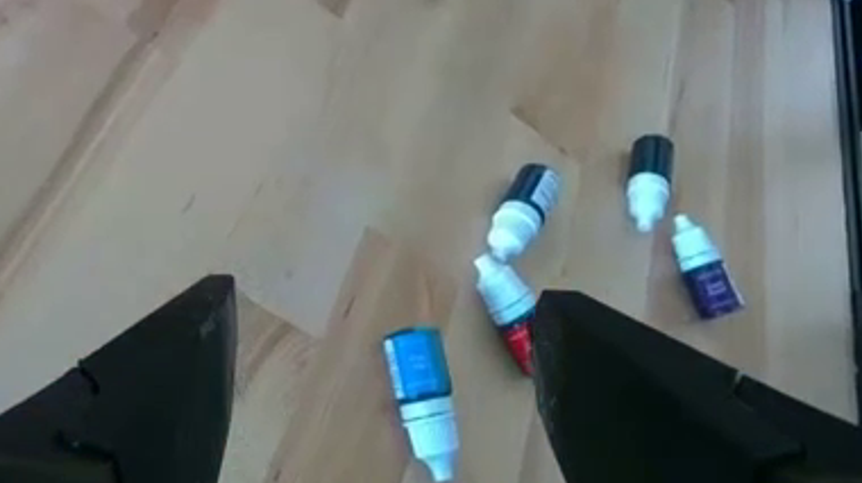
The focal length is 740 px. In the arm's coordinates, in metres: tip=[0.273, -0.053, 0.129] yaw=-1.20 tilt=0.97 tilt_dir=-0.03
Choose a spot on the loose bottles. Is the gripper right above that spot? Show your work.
Loose bottles: pixel (420, 382)
Spot straight below the gripper: (141, 445)
Error right in the image ≈ 0.083 m
Error up in the image ≈ 0.025 m
Image right, in the arm's axes = (cos(yaw), sin(yaw)) = (cos(-1.20), sin(-1.20)) = (0.362, -0.932)
Image up, in the arm's axes = (-sin(yaw), cos(yaw)) = (0.932, 0.362)
Move = error right · image right + error up · image up = 0.083 · (0.362, -0.932) + 0.025 · (0.932, 0.362) = (0.053, -0.068) m
Target = tip + move = (0.273, -0.053) + (0.053, -0.068) = (0.326, -0.121) m
Distance to move = √(0.053² + (-0.068)²) = 0.086 m
Lined up (within 0.02 m)? 0.086 ≥ 0.02, so no
